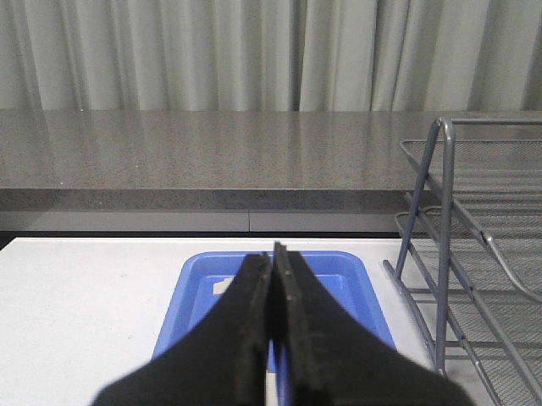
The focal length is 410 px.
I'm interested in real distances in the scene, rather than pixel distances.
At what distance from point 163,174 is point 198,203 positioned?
0.342 feet

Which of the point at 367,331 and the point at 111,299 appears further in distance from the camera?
the point at 111,299

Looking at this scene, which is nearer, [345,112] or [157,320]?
[157,320]

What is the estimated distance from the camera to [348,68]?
1242 mm

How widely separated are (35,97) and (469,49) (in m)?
1.335

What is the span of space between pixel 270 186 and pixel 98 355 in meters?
0.363

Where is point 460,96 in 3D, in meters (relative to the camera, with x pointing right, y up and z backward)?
(0.572, 0.266, -1.269)

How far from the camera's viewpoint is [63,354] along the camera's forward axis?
491 mm

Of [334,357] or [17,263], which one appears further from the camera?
[17,263]

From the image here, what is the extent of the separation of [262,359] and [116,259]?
0.655 metres

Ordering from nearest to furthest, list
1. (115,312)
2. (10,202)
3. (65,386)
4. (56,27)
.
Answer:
(65,386) → (115,312) → (10,202) → (56,27)

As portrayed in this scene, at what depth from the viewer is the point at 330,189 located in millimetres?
708

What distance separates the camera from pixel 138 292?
0.602 m

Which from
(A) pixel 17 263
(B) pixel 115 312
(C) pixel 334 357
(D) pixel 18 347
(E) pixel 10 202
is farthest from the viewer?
(E) pixel 10 202

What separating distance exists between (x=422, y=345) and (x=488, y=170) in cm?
27.5

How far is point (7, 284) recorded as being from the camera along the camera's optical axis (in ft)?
2.035

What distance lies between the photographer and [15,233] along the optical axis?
75.8 cm

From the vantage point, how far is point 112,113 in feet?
4.190

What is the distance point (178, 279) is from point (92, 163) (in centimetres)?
38.6

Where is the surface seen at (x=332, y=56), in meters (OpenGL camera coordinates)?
(0.182, 0.385, -1.252)

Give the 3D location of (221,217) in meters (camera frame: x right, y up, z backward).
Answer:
(-0.089, -0.060, -0.737)

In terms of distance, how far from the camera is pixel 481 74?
1267mm

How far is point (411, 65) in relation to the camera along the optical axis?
123.2 centimetres
